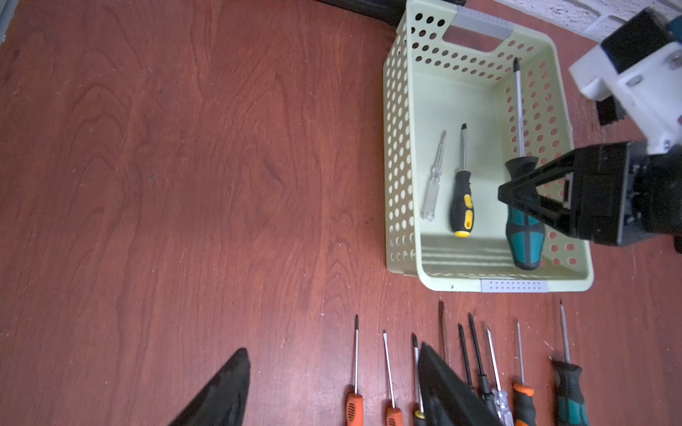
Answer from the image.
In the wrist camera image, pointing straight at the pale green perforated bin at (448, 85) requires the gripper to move up.
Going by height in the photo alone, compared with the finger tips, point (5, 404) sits lower.
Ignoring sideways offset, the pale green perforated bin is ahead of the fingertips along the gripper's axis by 35 cm.
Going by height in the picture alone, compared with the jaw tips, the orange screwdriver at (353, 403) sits lower.
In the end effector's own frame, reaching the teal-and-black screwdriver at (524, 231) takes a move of 19 cm to the right, 3 cm down and 14 cm forward.
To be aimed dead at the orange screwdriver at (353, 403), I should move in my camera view down.
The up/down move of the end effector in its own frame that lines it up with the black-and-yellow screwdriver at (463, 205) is 4 cm down.
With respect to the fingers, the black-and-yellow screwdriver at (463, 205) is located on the right.
